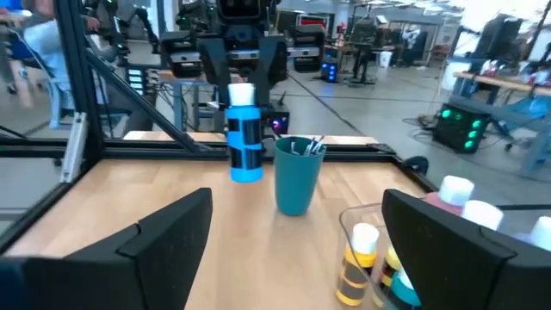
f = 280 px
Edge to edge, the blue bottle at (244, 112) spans 0.033 m.
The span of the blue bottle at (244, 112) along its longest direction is 0.097 m.
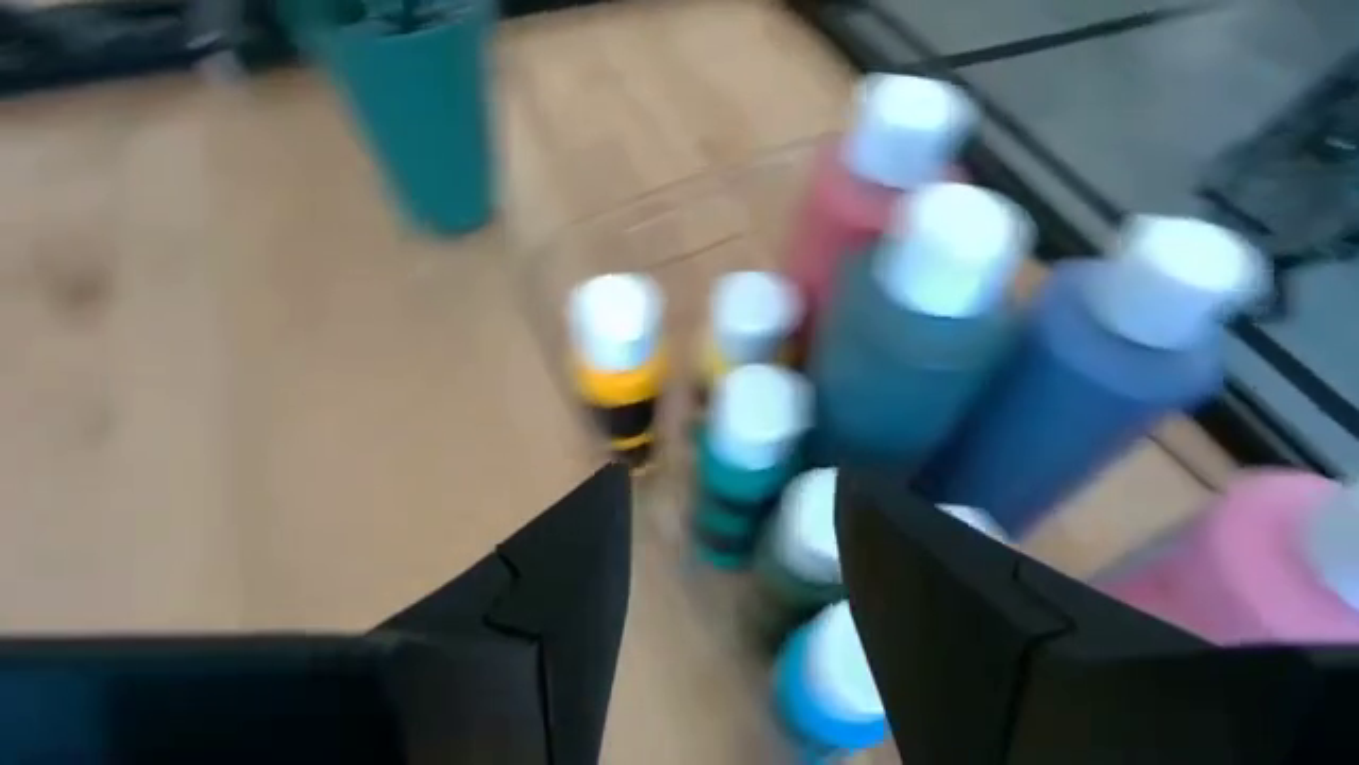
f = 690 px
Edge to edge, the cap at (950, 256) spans 0.033 m.
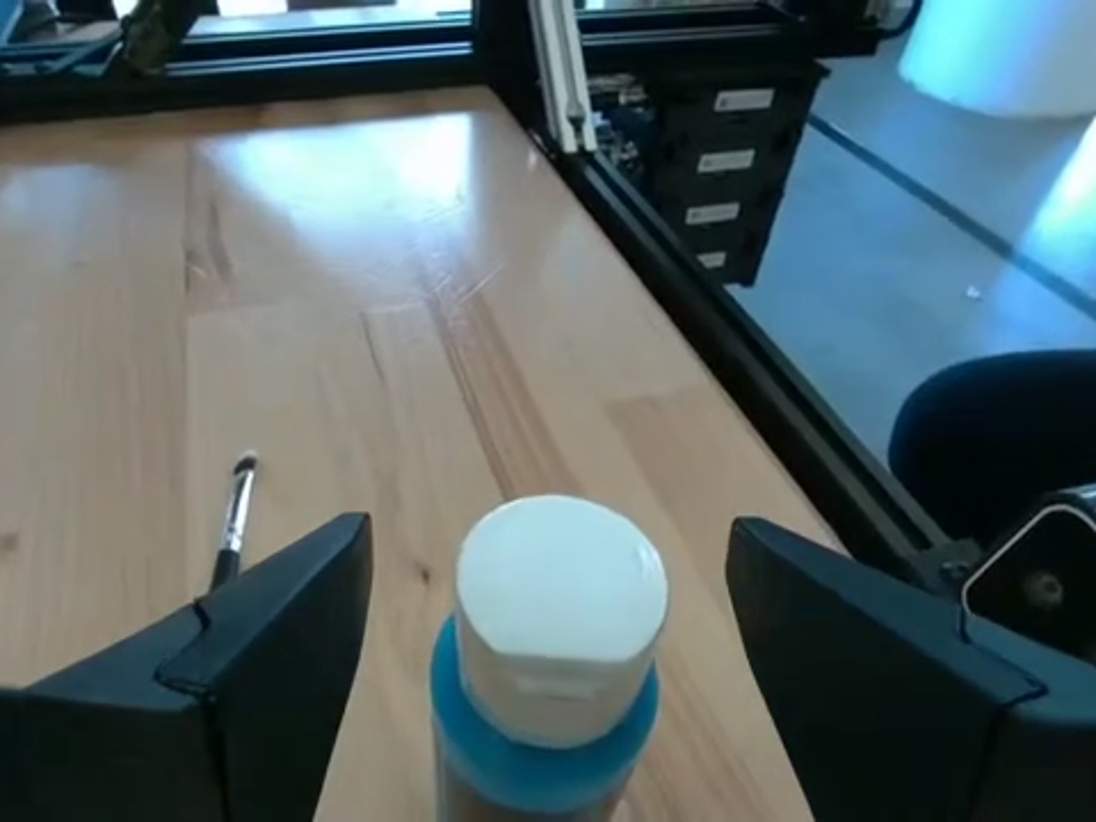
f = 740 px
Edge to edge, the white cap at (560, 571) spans 0.024 m.
